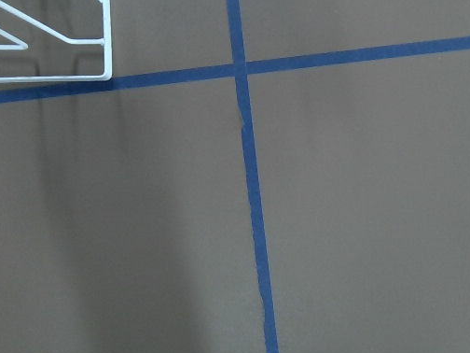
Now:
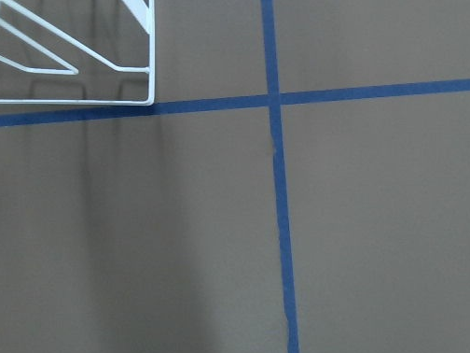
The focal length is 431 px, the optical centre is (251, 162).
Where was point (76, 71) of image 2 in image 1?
[25, 46]
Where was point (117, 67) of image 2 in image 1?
[69, 40]
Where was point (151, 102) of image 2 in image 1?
[108, 76]
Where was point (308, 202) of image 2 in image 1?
[280, 177]
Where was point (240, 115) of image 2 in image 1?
[204, 87]
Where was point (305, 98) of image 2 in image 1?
[273, 66]
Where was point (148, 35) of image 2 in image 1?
[101, 5]
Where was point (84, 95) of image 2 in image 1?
[37, 72]
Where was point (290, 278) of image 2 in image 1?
[264, 258]
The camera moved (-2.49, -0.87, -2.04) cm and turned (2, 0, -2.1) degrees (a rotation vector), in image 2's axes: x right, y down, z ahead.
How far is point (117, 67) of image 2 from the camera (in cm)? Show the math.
In image 1: (69, 40)
Lens distortion: small
Without the rotation = (69, 40) rotated by (-2, 0, 2.1) degrees = (75, 50)
Parallax in x = 75 - 117 = -42 px
Pixels from centre = 75 - 251 = -176 px
Depth = (focal length * move right - pixels from centre * move ahead) / parallax = (431 * (-2.49) - (-176) * (-2.04)) / (-42) = (-1073.19 - 359.04) / (-42) = -1432.23 / (-42) = 34.1 cm
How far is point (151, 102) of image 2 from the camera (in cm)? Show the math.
In image 1: (108, 76)
Lens distortion: small
Without the rotation = (108, 76) rotated by (-2, 0, 2.1) degrees = (112, 86)
Parallax in x = 112 - 151 = -39 px
Pixels from centre = 112 - 251 = -139 px
Depth = (focal length * move right - pixels from centre * move ahead) / parallax = (431 * (-2.49) - (-139) * (-2.04)) / (-39) = (-1073.19 - 283.56) / (-39) = -1356.75 / (-39) = 34.8 cm
